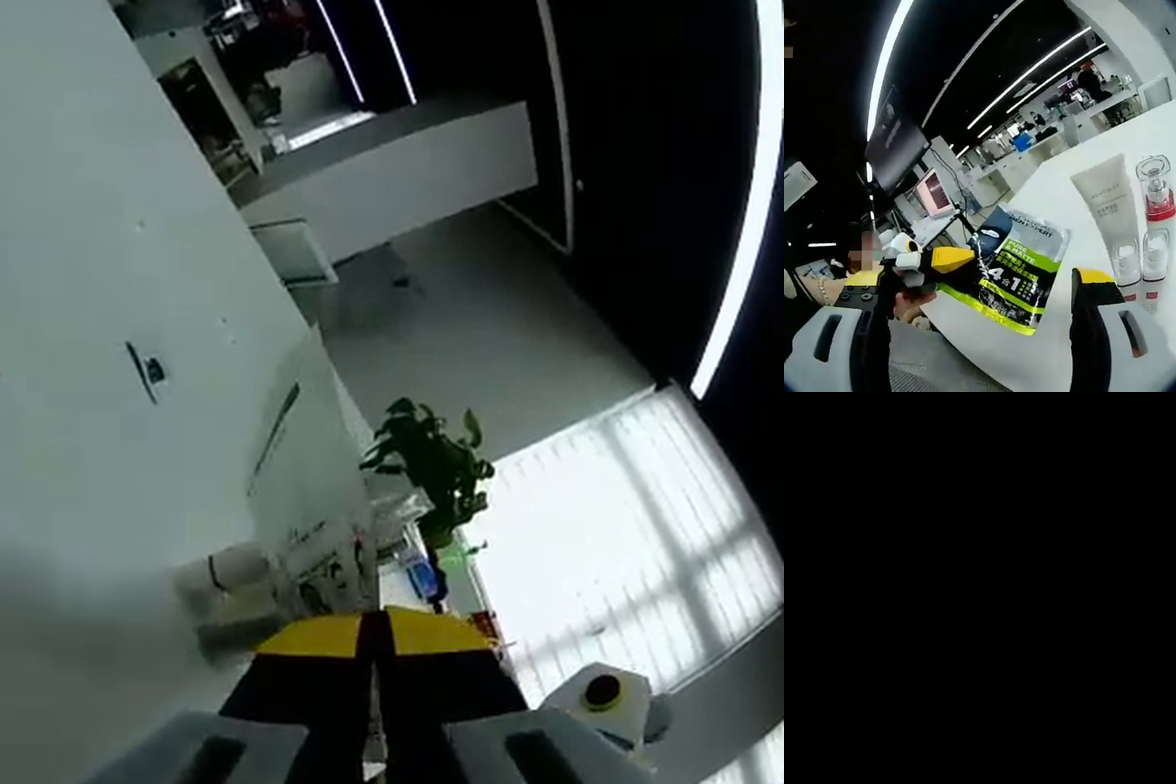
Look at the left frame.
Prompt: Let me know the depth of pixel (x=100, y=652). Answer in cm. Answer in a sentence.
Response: Seen from the camera, pixel (x=100, y=652) lies at a depth of 16.4 cm.

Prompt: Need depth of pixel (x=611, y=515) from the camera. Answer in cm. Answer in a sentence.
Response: The camera depth at pixel (x=611, y=515) is 230.0 cm.

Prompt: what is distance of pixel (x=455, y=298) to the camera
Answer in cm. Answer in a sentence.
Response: The camera is separated from pixel (x=455, y=298) by 345.4 cm.

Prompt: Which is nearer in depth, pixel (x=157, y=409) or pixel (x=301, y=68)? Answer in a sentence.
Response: In the depth comparison of pixel (x=157, y=409) and pixel (x=301, y=68), the closer one is pixel (x=157, y=409).

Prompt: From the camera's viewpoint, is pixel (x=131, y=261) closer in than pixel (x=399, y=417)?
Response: Yes.

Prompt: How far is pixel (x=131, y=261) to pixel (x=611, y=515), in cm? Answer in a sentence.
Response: Pixel (x=131, y=261) and pixel (x=611, y=515) are 264.0 cm apart.

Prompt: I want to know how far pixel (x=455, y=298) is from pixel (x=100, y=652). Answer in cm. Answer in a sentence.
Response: As the crow flies, pixel (x=455, y=298) to pixel (x=100, y=652) is 347.7 cm.

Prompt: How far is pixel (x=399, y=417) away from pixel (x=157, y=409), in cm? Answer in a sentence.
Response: Going straight from pixel (x=399, y=417) to pixel (x=157, y=409) covers 84.4 cm.

